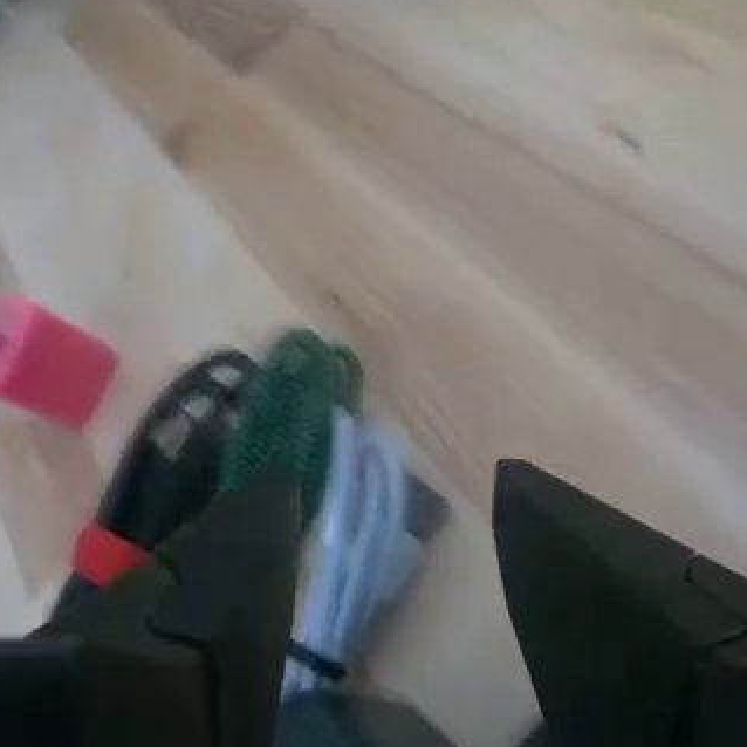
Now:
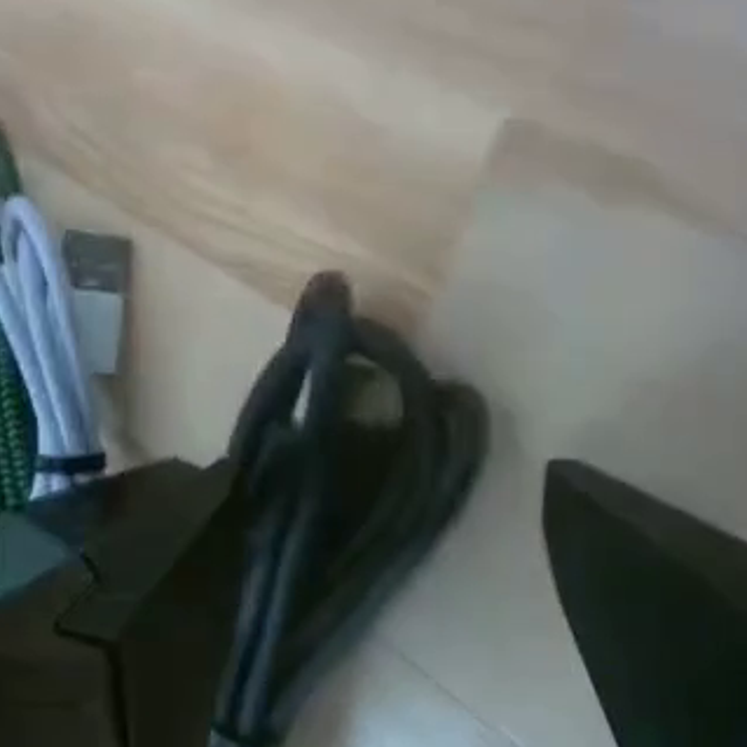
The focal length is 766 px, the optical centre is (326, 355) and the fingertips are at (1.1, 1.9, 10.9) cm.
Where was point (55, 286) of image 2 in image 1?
[394, 526]
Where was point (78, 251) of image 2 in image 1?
[409, 496]
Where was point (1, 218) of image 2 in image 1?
[356, 441]
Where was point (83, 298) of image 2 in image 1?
[403, 539]
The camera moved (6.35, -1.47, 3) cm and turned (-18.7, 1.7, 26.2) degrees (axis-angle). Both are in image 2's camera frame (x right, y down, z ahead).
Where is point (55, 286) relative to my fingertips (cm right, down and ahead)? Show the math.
In image 1: (394, 526)
Lens distortion: small
Without the rotation = (394, 526) rotated by (18.7, -1.7, -26.2) degrees = (382, 240)
Shift in x = 382 − 55 = 327 px
Pixels from centre = 382 − 326 = 56 px
Depth = (focal length × move right − pixels from centre × move ahead) / shift = (766 × 6.35 − 56 × 3) / 327 = (4864.1 − 168) / 327 = 4696.1 / 327 = 14.4 cm
Right of the camera = (x − centre x) × depth / focal length = (55 − 326) × 14.4 / 766 = -5.1 cm
Down from the camera = (y − centre y) × depth / focal length = (286 − 355) × 14.4 / 766 = -1.3 cm
Offset = (right, down, depth) − fingertips = (-5.1, -1.3, 14.4) − (1.1, 1.9, 10.9) = (-6.2, -3.2, 3.5) cm
Is that point where the fingertips would close? no
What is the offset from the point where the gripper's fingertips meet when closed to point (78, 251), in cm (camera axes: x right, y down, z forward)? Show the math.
In image 1: (409, 496)
Lens distortion: small
Without the rotation = (409, 496) rotated by (18.7, -1.7, -26.2) degrees = (384, 206)
Shift in x = 384 − 78 = 306 px
Pixels from centre = 384 − 326 = 58 px
Depth = (focal length × move right − pixels from centre × move ahead) / shift = (766 × 6.35 − 58 × 3) / 306 = (4864.1 − 174) / 306 = 4690.1 / 306 = 15.3 cm
Right of the camera = (x − centre x) × depth / focal length = (78 − 326) × 15.3 / 766 = -5.0 cm
Down from the camera = (y − centre y) × depth / focal length = (251 − 355) × 15.3 / 766 = -2.1 cm
Offset = (right, down, depth) − fingertips = (-5.0, -2.1, 15.3) − (1.1, 1.9, 10.9) = (-6.1, -4.0, 4.4) cm
Is that point where the fingertips would close? no
